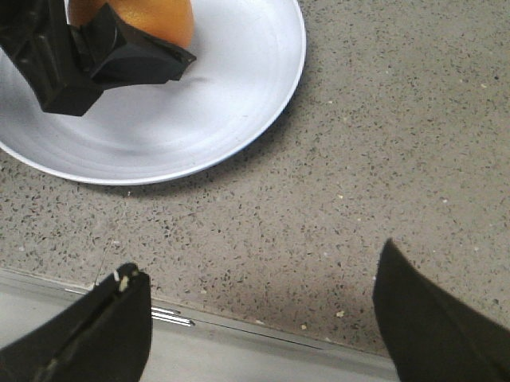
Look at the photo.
- wrist frame vert delta from the gripper axis to the orange at <165, 19>: Up by 0.08 m.
- the plate at <146, 134> L-R distance from jaws: Left by 0.08 m.
- fingertips to the orange at <165, 19> along approach axis: 0.16 m.
- fingertip plane to the plate at <146, 134>: 0.16 m.
- the orange at <165, 19> L/R of the gripper: Left.
